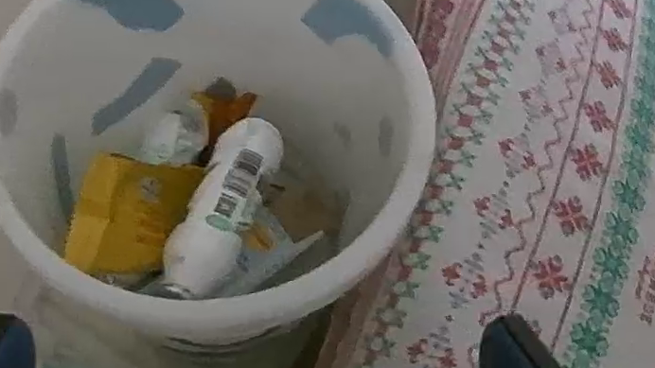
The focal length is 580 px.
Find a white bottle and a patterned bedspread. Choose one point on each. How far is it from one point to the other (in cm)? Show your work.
White bottle: at (203, 250), depth: about 28.8 cm
Patterned bedspread: at (612, 190), depth: about 20.9 cm
Offset in the image plane: about 17.7 cm
Depth offset = 28.8 - 20.9 = 7.9 cm
Distance = sqrt(offset in the image plane^2 + depth offset^2) = sqrt(17.7^2 + 7.9^2) = 19.4 cm
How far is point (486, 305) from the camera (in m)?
0.184
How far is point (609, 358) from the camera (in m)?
0.177
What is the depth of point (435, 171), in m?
0.211
